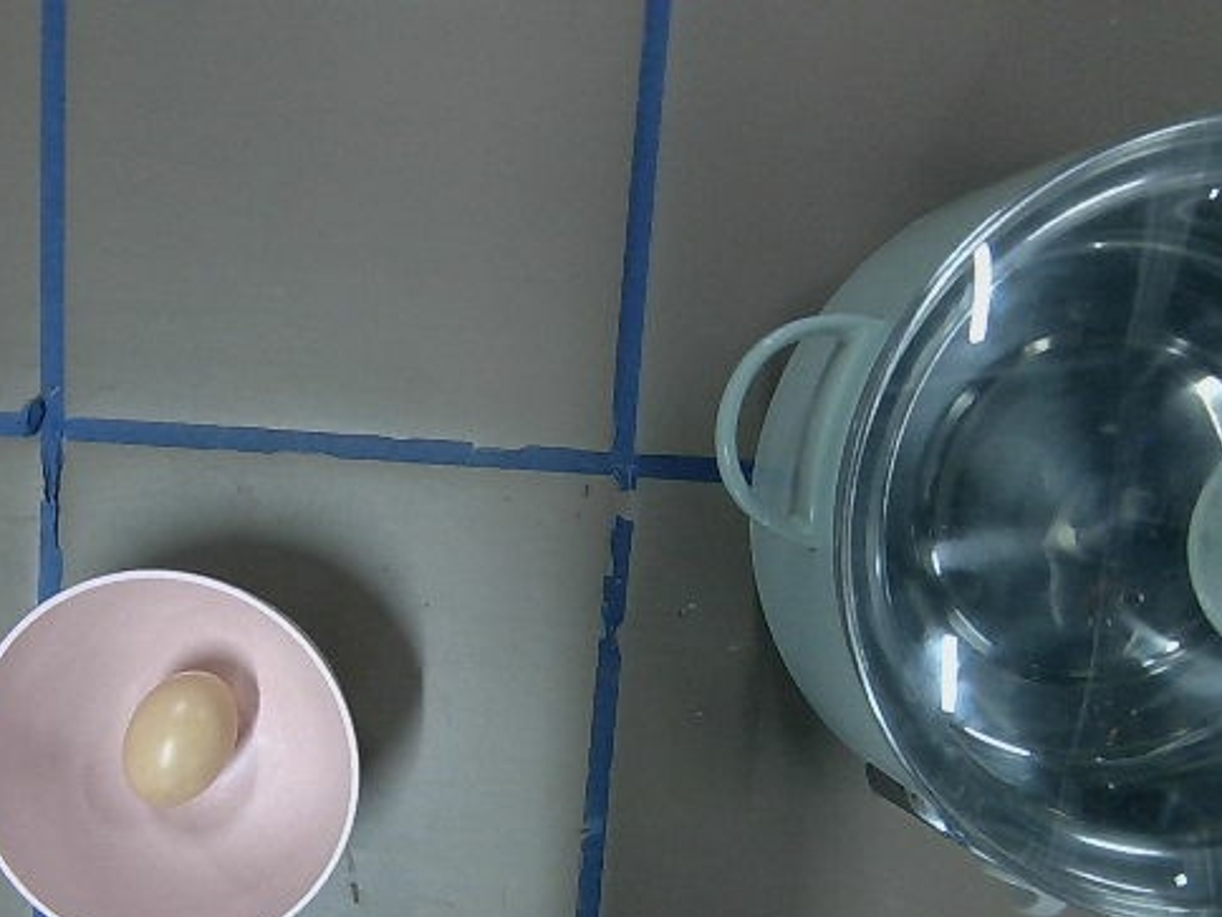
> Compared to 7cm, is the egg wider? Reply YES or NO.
NO.
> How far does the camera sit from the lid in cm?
44.6cm.
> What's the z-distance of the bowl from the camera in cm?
47.2cm.
